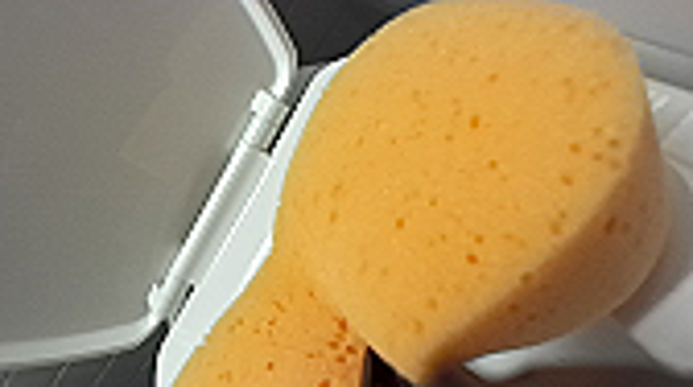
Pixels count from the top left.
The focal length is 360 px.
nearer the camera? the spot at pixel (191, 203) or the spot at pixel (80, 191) spot at pixel (80, 191)
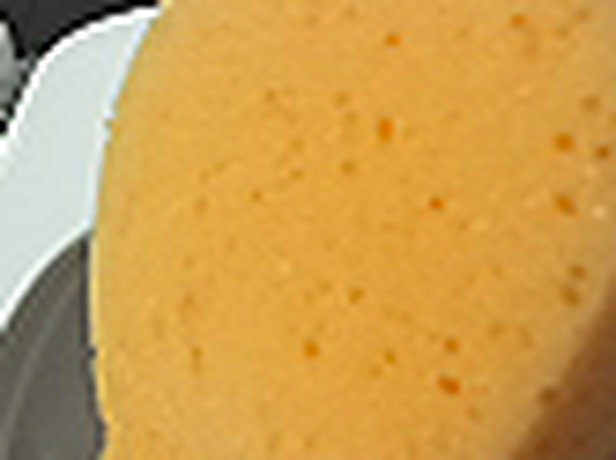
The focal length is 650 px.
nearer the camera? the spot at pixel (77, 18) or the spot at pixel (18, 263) spot at pixel (18, 263)
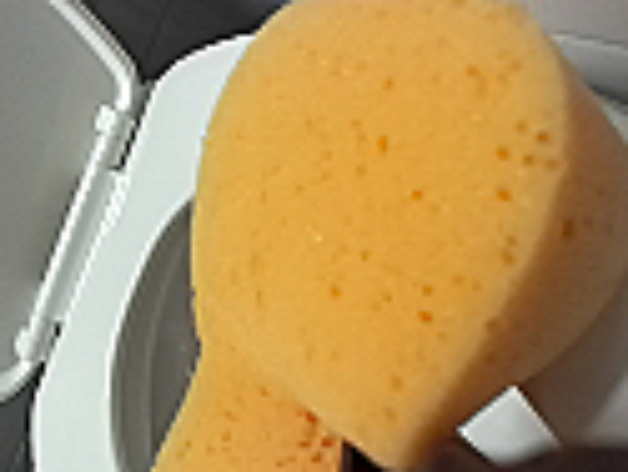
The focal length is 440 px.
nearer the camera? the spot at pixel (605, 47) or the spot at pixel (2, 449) spot at pixel (605, 47)
